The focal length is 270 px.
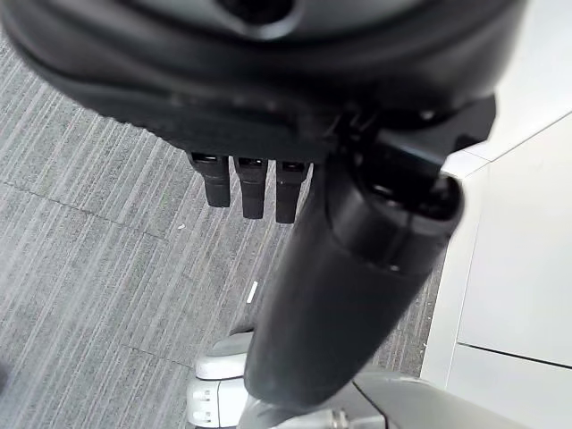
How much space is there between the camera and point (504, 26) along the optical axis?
0.152ft

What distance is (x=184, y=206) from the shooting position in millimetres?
668

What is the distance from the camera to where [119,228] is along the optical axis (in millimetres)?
642

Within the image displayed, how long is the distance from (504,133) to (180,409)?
0.904 meters

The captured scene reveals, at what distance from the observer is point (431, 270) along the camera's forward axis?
0.206ft

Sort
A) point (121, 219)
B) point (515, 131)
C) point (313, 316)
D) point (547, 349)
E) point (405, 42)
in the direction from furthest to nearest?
1. point (121, 219)
2. point (515, 131)
3. point (547, 349)
4. point (313, 316)
5. point (405, 42)

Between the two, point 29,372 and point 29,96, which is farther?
point 29,96

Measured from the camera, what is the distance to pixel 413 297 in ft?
0.214

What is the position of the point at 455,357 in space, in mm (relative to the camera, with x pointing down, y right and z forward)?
(265, 313, 542)

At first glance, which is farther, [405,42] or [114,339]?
[114,339]

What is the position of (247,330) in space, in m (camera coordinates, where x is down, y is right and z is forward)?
(0.244, -0.119, 0.631)

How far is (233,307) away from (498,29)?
0.660m

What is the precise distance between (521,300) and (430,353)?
0.851 ft

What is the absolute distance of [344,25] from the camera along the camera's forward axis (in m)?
0.045

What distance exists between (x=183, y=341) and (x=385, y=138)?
0.684m

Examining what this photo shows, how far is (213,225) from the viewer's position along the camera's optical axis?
2.185ft

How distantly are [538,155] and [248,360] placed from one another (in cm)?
66.2

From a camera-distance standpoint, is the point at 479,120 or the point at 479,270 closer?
the point at 479,120

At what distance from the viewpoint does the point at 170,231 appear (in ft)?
2.146

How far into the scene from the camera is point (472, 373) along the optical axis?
486 millimetres

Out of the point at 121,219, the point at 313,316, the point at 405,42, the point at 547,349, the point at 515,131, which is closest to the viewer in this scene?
the point at 405,42

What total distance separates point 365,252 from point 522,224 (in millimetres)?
592

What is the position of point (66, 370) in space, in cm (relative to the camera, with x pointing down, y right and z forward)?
(31.2, -49.7, 57.8)
